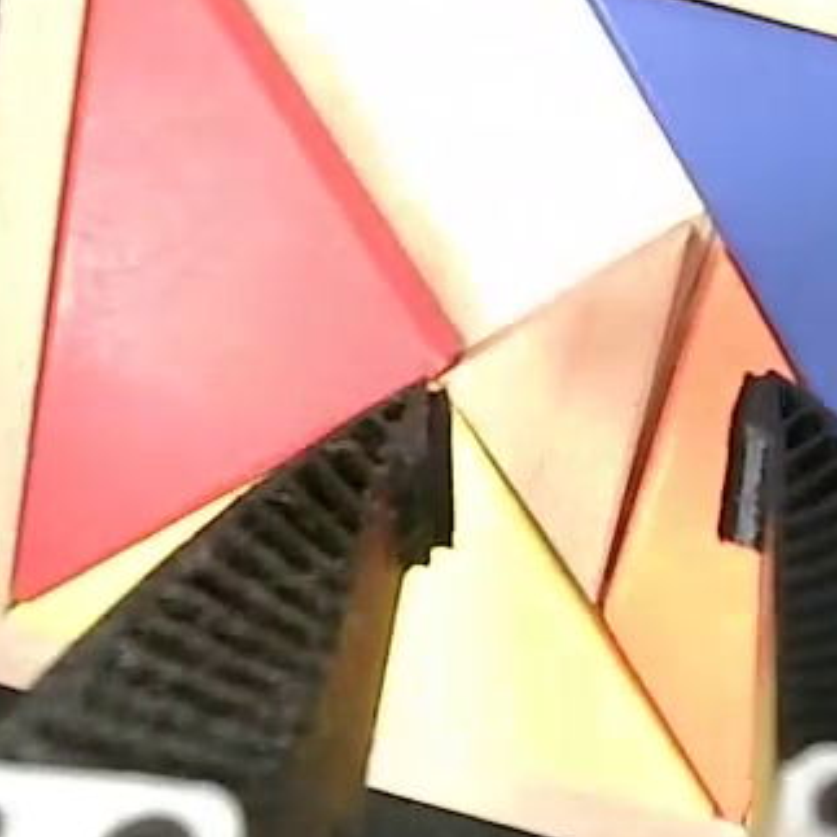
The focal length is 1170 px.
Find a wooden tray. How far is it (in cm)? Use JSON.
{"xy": [24, 180], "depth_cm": 14.2}
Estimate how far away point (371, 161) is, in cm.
14.5
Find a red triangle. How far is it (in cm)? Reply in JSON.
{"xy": [193, 260], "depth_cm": 14.3}
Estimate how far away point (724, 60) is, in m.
0.135
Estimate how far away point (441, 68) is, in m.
0.141
